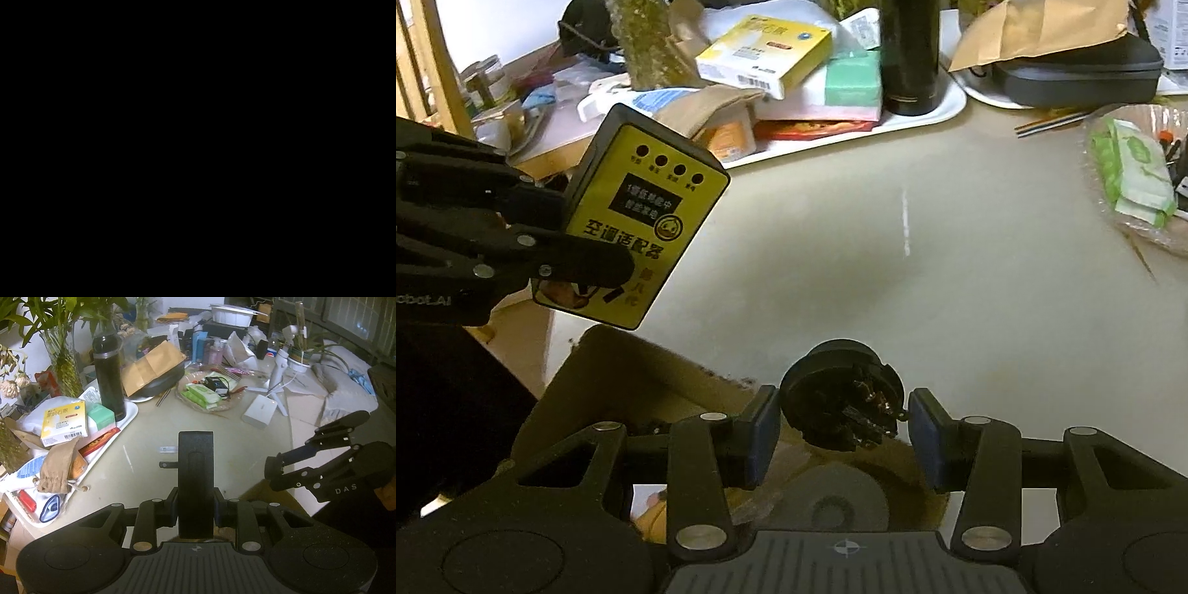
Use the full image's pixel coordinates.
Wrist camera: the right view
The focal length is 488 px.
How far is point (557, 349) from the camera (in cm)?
36.9
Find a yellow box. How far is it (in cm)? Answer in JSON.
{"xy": [765, 55], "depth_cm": 45.1}
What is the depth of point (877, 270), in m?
0.392
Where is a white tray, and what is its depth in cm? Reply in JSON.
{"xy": [943, 107], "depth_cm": 51.6}
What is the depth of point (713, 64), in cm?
45.7
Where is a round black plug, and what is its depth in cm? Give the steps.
Pixel: (846, 393)
Edge pixels: (804, 440), (882, 362)
Span in pixels = √((882 - 804)² + (440 - 362)²) = 110 px
Actual span ≈ 3.3 cm
Distance = focal length · actual span / span in pixels = 488 · 3.3 / 110 = 14.6 cm
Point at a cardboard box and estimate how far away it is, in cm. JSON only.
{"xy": [619, 390], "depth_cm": 31.4}
